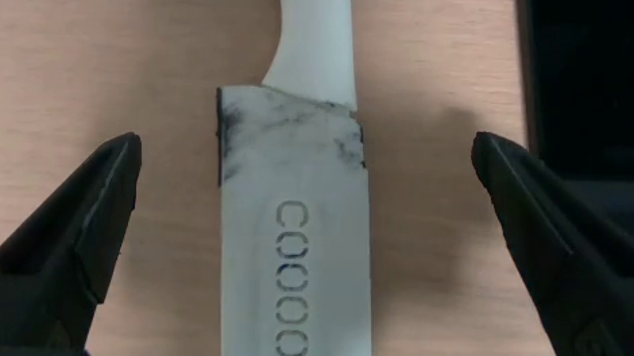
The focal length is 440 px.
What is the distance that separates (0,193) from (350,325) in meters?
0.124

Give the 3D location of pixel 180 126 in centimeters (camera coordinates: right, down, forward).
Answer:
(-4.8, -1.8, 15.0)

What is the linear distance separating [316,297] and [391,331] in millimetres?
43

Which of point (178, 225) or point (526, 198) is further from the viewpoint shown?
point (178, 225)

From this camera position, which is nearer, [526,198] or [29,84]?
[526,198]

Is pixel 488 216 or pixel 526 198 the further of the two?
pixel 488 216

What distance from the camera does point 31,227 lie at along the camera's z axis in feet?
0.265

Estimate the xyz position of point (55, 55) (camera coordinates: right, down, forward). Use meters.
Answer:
(-0.095, -0.044, 0.150)

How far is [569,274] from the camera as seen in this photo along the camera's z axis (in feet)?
0.295

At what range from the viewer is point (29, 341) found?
6.5 cm

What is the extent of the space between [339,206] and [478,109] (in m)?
0.072

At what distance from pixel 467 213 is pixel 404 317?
0.041 meters

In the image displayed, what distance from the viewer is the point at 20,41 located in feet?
0.491

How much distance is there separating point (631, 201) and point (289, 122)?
11.5 cm

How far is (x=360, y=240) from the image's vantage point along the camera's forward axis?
0.121 metres

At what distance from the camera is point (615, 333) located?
0.078m

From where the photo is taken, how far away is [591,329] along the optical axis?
0.085 meters

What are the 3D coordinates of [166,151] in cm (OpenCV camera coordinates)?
(-5.2, -0.9, 14.9)

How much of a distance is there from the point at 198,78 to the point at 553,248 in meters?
0.118

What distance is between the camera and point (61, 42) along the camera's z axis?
15.1cm

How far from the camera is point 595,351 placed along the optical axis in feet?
0.275
